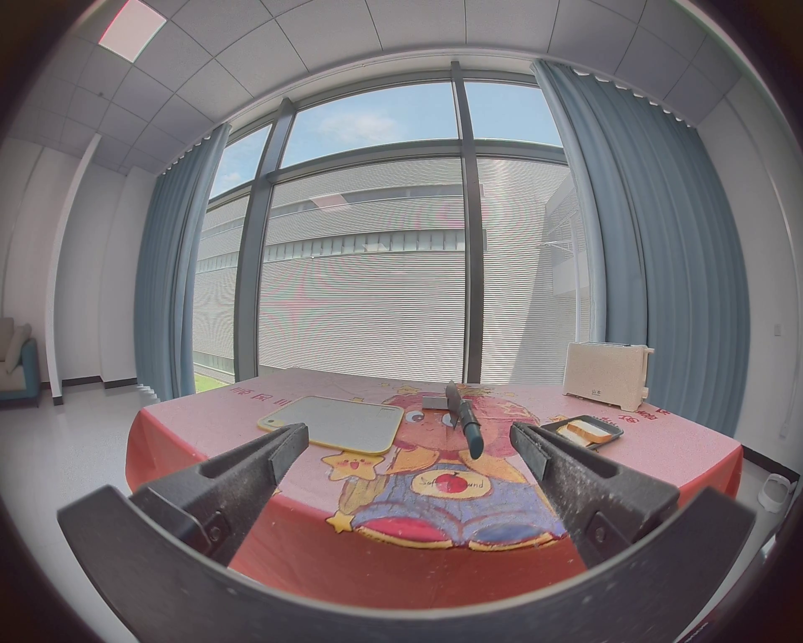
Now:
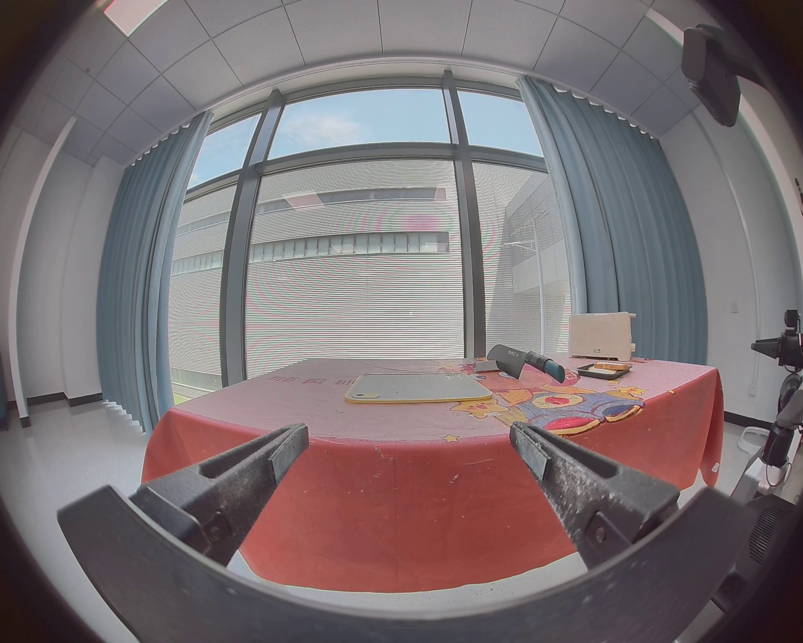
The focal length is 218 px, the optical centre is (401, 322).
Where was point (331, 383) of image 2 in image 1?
[271, 399]
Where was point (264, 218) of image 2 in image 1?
[278, 221]
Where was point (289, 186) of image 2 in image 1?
[299, 192]
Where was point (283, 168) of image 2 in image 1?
[294, 176]
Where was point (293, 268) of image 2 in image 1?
[300, 273]
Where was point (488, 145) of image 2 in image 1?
[505, 138]
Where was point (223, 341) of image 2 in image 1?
[236, 338]
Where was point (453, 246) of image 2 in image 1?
[456, 251]
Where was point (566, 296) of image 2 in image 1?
[586, 312]
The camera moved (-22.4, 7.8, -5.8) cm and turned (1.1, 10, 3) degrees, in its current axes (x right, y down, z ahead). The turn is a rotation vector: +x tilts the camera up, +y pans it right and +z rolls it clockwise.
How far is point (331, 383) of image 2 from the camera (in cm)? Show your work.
Match in image 1: (271, 399)
Lens distortion: too large to triangulate
Depth: about 45.4 cm
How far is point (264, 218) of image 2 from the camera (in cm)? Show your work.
Match in image 1: (278, 221)
Lens distortion: too large to triangulate
Depth: about 126.9 cm
